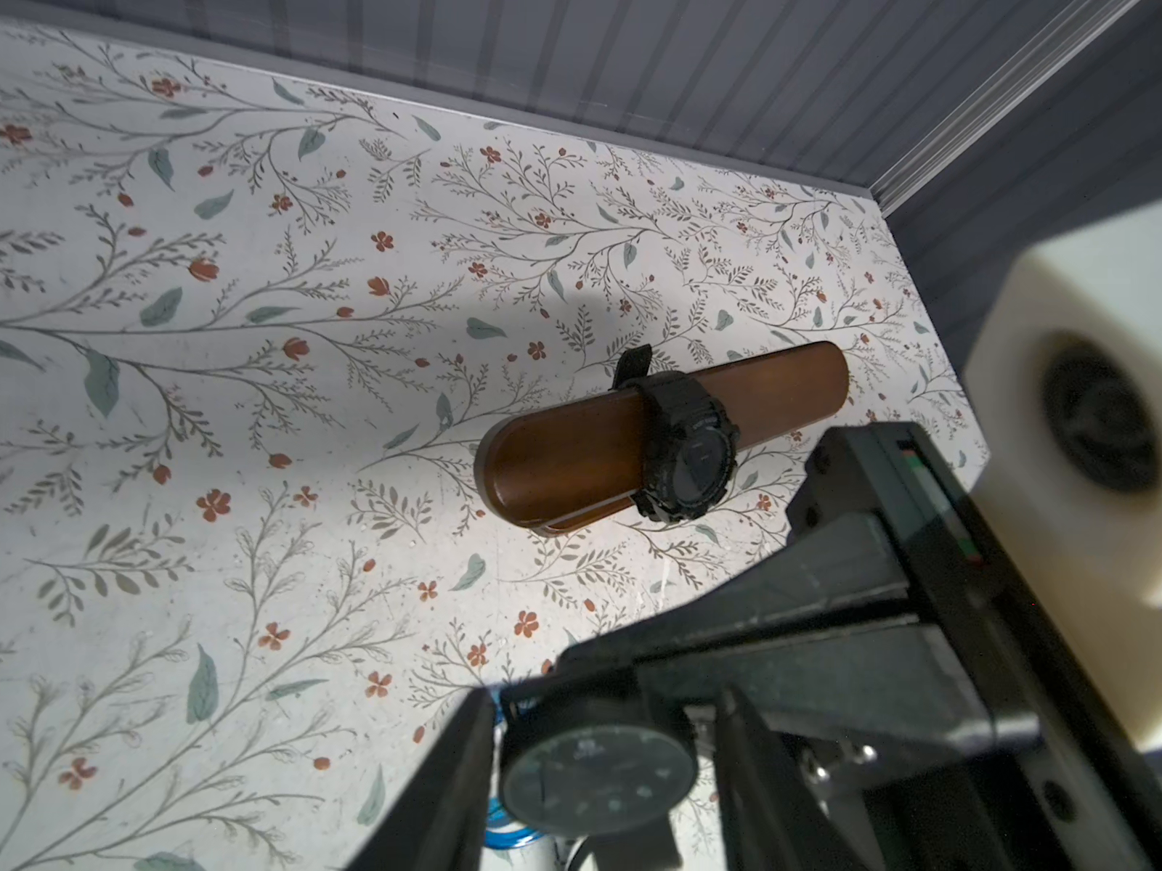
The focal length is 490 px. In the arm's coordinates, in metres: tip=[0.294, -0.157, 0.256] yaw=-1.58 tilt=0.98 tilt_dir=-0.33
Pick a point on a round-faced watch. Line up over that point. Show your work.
Round-faced watch: at (596, 777)
Spot straight below the gripper: (596, 711)
Offset right in the image ≈ 0.000 m
Offset up in the image ≈ -0.010 m
Image right, in the arm's axes = (cos(yaw), sin(yaw)) = (cos(-1.58), sin(-1.58)) = (-0.009, -1.000)
Image up, in the arm's axes = (-sin(yaw), cos(yaw)) = (1.000, -0.009)
Move = offset right · image right + offset up · image up = 0.000 · (-0.009, -1.000) + (-0.010) · (1.000, -0.009) = (-0.010, 0.000) m
New position = tip + move = (0.294, -0.157) + (-0.010, 0.000) = (0.284, -0.157) m
Length of the move = √((-0.010)² + 0.000²) = 0.010 m
Lined up to begin with (within 0.02 m)? 0.010 < 0.02, so yes
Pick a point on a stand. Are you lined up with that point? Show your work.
Stand: at (579, 461)
Spot straight below the gripper: (596, 711)
Offset right in the image ≈ 0.029 m (measured parallel to the ground, though from here the point appears left of the landing spot)
Offset up in the image ≈ 0.084 m
Image right, in the arm's axes = (cos(yaw), sin(yaw)) = (cos(-1.58), sin(-1.58)) = (-0.009, -1.000)
Image up, in the arm's axes = (-sin(yaw), cos(yaw)) = (1.000, -0.009)
Move = offset right · image right + offset up · image up = 0.029 · (-0.009, -1.000) + 0.084 · (1.000, -0.009) = (0.084, -0.030) m
New position = tip + move = (0.294, -0.157) + (0.084, -0.030) = (0.378, -0.187) m
Length of the move = √(0.084² + (-0.030)²) = 0.089 m
Lined up (within 0.02 m)? 0.089 ≥ 0.02, so no
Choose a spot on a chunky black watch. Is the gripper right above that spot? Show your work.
Chunky black watch: at (691, 461)
Spot straight below the gripper: (596, 711)
Offset right in the image ≈ 0.080 m
Offset up in the image ≈ 0.090 m
Image right, in the arm's axes = (cos(yaw), sin(yaw)) = (cos(-1.58), sin(-1.58)) = (-0.009, -1.000)
Image up, in the arm's axes = (-sin(yaw), cos(yaw)) = (1.000, -0.009)
Move = offset right · image right + offset up · image up = 0.080 · (-0.009, -1.000) + 0.090 · (1.000, -0.009) = (0.089, -0.081) m
New position = tip + move = (0.294, -0.157) + (0.089, -0.081) = (0.383, -0.238) m
Length of the move = √(0.089² + (-0.081)²) = 0.120 m
Lined up (within 0.02 m)? 0.120 ≥ 0.02, so no
